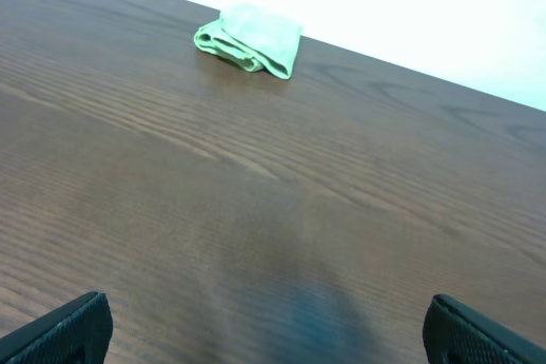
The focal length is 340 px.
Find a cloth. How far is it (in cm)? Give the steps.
Position in the image: (252, 37)
Endpoints: (211, 22), (295, 55)
Span in the image = √((295 − 211)² + (55 − 22)²) = 90 px
Real span ≈ 11.8 cm
Depth = focal length × real span / span in the image = 340 × 11.8 / 90 = 44.6 cm
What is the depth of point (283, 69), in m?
0.45
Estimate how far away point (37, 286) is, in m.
0.21
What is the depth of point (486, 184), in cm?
38.4
